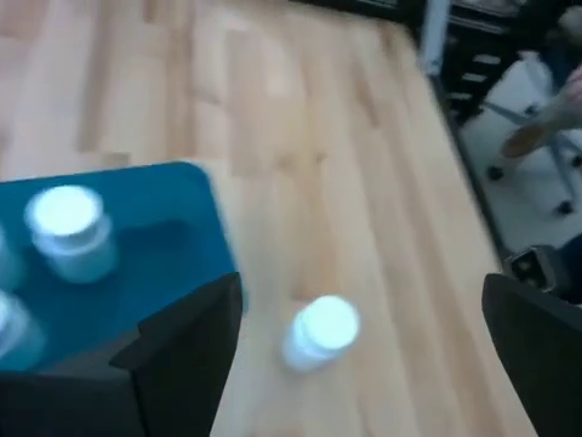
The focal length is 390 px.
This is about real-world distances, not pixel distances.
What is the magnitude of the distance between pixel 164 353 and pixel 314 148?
0.374 meters

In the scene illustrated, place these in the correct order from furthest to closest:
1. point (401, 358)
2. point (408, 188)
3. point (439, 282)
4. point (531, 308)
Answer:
point (408, 188) > point (439, 282) > point (401, 358) > point (531, 308)

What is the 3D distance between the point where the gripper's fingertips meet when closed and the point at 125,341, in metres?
0.062

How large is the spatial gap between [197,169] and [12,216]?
122 millimetres

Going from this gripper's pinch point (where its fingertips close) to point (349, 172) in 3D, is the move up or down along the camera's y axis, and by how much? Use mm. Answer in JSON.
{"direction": "up", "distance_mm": 69}

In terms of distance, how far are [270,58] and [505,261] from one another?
0.355m

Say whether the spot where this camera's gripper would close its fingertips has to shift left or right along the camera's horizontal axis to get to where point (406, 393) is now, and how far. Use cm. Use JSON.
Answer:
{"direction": "right", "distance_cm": 7.4}

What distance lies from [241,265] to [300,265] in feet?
0.168

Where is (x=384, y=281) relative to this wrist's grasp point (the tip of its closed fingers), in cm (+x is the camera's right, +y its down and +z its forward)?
(6.8, 3.9, 25.5)

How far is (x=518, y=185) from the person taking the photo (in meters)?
1.501

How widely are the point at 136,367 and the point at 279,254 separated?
29.1cm

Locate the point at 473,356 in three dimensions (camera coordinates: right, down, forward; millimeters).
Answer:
(167, 127, 343)

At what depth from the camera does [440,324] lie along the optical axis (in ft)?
1.157

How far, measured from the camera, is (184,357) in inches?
2.90

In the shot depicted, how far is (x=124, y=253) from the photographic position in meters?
0.321

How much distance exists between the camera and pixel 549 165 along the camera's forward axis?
1.609m

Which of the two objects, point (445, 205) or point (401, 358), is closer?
point (401, 358)

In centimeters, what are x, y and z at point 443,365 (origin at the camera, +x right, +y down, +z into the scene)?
(13.4, 13.0, 33.2)

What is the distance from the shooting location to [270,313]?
0.323 meters

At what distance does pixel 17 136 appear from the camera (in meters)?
0.352

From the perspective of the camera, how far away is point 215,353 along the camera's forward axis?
0.286 feet

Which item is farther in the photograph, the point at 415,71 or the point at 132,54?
the point at 415,71

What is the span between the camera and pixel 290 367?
0.305m

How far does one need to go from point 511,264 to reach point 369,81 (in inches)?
11.23

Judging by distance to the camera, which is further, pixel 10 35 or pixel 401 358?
pixel 10 35

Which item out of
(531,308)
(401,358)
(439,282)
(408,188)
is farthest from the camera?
(408,188)

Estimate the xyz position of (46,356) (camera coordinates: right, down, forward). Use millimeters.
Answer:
(-161, 91, 273)
